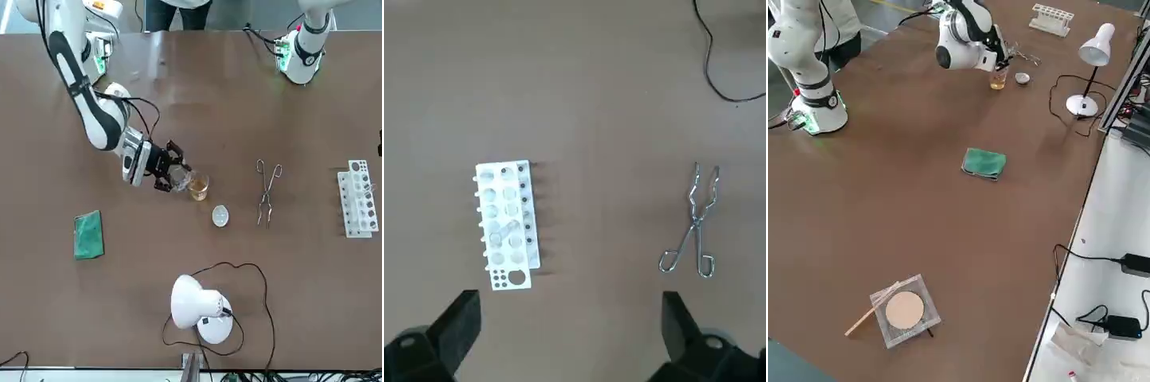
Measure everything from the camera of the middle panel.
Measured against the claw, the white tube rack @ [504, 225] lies left.
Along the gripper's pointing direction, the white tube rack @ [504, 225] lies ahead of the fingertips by 36.6 centimetres.
